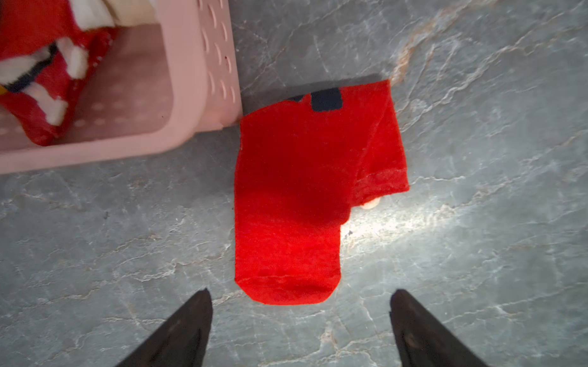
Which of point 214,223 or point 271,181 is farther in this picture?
point 214,223

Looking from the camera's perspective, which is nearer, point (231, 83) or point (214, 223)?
point (231, 83)

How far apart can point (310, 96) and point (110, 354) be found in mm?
278

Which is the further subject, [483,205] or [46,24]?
[483,205]

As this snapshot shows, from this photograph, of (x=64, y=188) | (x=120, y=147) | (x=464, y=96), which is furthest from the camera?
(x=64, y=188)

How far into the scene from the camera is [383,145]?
13.7 cm

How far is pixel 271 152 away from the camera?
0.134 m

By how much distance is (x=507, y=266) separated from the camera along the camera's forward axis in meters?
0.158

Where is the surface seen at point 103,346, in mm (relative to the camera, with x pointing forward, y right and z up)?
(199, -175, -141)

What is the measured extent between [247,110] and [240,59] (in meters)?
0.030

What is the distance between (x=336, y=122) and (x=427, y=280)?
0.136 meters

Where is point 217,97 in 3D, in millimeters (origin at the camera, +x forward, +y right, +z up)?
(98, -35, 37)

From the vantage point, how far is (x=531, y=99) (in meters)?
0.132

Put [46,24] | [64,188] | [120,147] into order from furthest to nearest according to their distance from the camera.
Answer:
[64,188] > [46,24] > [120,147]

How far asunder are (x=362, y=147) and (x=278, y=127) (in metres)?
0.052

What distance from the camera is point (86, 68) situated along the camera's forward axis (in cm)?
11.5

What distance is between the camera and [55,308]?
193mm

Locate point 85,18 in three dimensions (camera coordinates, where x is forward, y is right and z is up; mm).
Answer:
(105, -102, 76)

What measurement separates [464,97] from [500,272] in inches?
4.96

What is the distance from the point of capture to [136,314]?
0.189 meters

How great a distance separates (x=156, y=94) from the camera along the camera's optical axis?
141 mm

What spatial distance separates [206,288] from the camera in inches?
7.00

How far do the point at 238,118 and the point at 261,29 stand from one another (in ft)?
0.180
